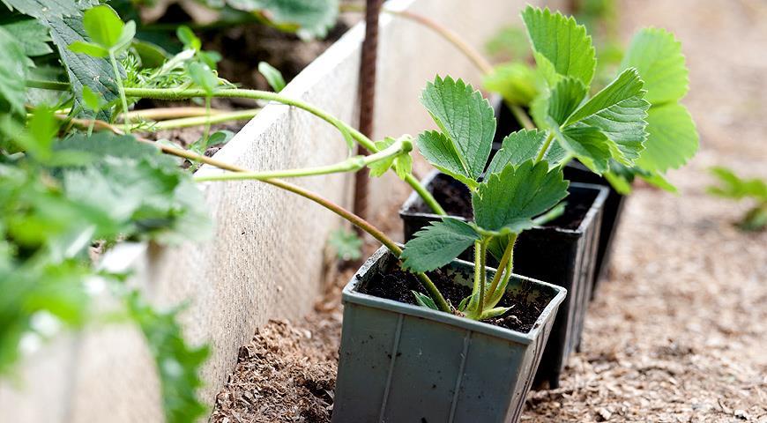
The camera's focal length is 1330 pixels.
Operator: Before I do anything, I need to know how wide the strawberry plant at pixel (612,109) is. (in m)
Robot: 0.100
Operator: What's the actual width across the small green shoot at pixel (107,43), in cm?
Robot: 2.8
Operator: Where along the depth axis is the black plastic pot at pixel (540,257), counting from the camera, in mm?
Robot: 689
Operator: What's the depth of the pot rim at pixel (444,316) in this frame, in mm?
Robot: 566
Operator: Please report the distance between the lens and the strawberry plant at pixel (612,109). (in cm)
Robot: 59.1
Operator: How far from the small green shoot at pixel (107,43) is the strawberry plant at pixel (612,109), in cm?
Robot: 22.1
